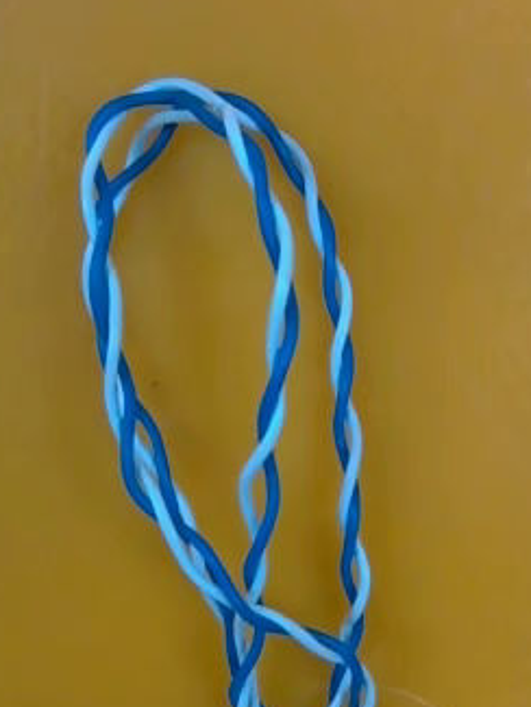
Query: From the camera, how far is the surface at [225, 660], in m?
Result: 0.090
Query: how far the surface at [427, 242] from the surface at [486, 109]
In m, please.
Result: 0.013
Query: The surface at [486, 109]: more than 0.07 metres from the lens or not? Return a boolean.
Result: True
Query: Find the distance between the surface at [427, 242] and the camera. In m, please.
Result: 0.086
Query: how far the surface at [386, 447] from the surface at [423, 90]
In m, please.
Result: 0.034
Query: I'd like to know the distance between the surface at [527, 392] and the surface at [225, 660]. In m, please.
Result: 0.043
